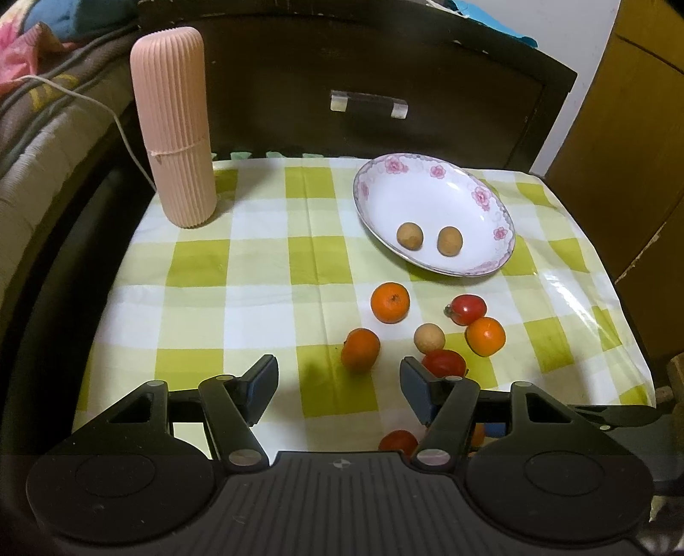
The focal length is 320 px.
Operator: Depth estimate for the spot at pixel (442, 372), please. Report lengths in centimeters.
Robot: 23 cm.
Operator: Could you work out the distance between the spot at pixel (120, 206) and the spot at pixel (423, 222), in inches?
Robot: 14 in.
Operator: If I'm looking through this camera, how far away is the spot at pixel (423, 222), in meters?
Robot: 0.34 m.
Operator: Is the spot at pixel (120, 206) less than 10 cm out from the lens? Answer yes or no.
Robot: No.
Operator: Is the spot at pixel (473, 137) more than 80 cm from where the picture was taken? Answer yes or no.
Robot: No.
